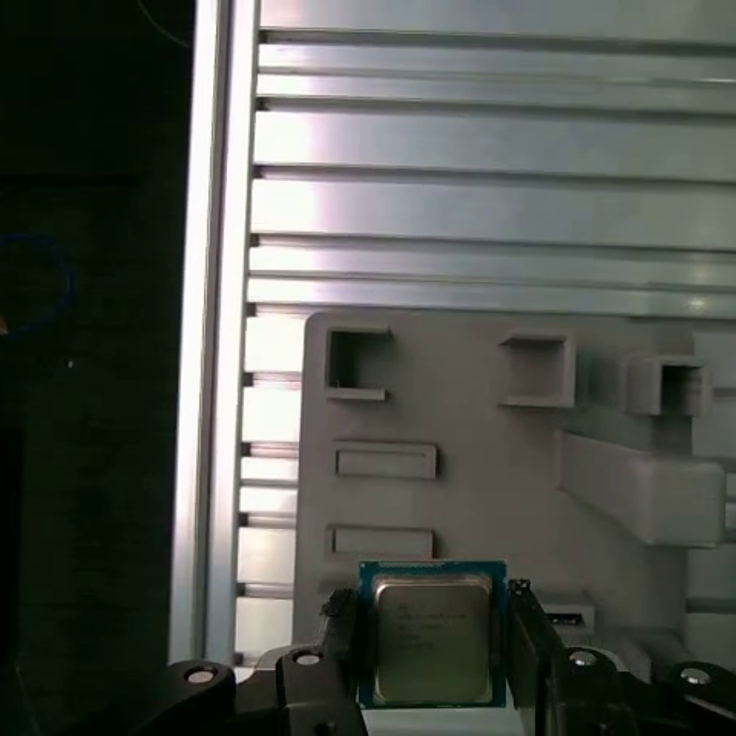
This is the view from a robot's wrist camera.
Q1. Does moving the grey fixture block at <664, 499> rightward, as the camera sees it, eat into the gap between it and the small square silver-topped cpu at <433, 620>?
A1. no

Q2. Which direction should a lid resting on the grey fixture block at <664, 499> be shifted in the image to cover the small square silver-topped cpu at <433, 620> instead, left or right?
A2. left

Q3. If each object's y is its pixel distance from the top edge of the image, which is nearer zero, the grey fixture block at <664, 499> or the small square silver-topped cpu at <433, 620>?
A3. the grey fixture block

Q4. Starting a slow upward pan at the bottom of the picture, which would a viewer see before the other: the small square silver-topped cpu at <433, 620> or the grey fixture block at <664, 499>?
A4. the small square silver-topped cpu

